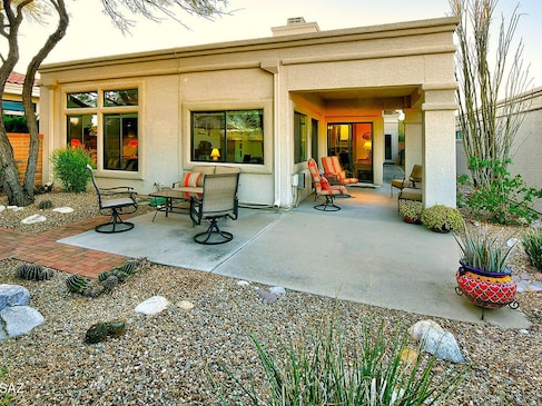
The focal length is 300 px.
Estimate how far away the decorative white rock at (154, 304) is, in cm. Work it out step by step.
Opposite edges: (136, 313), (167, 299)
True span ≈ 33.3 cm
Span in pixels = sqrt((167 - 136)^2 + (313 - 299)^2) = 34 px
Depth = focal length * true span / span in pixels = 300 * 33.3 / 34 = 293.8 cm
